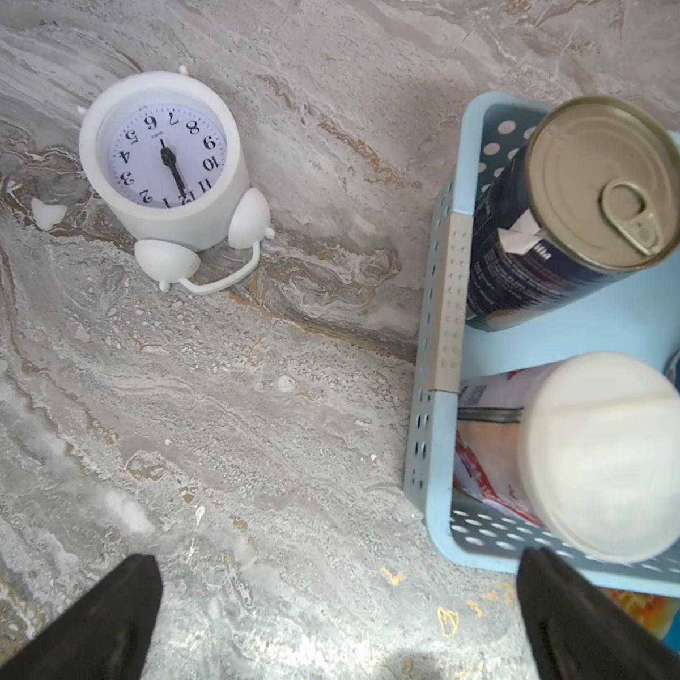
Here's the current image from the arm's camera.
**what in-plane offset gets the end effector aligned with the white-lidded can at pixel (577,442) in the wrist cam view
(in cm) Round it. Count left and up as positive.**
[-8, 1]

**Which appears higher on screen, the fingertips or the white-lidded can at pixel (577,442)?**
the white-lidded can at pixel (577,442)

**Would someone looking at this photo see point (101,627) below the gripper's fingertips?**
yes

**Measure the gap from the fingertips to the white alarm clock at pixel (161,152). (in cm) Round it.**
22

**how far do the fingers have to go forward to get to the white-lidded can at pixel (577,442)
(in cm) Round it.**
4

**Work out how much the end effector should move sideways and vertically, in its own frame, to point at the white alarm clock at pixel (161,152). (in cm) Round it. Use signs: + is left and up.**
[10, 8]

